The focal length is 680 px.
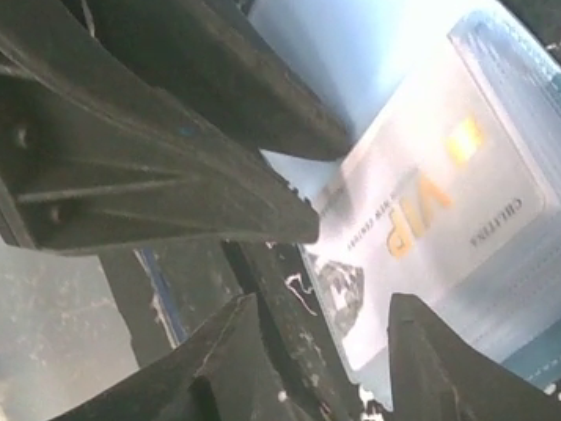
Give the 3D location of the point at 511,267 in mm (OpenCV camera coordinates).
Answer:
(54, 13, 154)

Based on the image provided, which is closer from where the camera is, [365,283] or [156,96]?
[156,96]

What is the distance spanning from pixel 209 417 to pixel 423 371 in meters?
0.03

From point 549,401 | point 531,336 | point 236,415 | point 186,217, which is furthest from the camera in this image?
point 186,217

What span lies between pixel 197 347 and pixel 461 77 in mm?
95

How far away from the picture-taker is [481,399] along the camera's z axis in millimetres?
81

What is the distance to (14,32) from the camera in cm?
14.1

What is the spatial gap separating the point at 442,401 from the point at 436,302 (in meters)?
0.09

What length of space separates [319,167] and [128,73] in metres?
0.07

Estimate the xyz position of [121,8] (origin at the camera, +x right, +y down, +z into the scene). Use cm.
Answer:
(-4.3, -5.5, 19.1)

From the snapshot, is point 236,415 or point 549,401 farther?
point 236,415

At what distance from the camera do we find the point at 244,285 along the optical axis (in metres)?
0.30

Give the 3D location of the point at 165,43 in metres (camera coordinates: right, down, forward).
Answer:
(-0.032, -0.047, 0.195)

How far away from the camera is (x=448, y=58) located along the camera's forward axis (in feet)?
0.55

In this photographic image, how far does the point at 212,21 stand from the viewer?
187 millimetres

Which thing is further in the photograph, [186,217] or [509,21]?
[186,217]

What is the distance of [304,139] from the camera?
208 mm

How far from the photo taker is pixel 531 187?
0.15 meters

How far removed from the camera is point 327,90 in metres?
0.21

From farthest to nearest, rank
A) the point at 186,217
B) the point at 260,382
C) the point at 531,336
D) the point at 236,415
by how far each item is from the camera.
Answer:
the point at 260,382
the point at 186,217
the point at 531,336
the point at 236,415

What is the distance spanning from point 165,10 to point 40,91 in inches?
1.64

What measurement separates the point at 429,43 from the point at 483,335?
77 mm

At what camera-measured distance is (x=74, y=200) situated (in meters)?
0.20
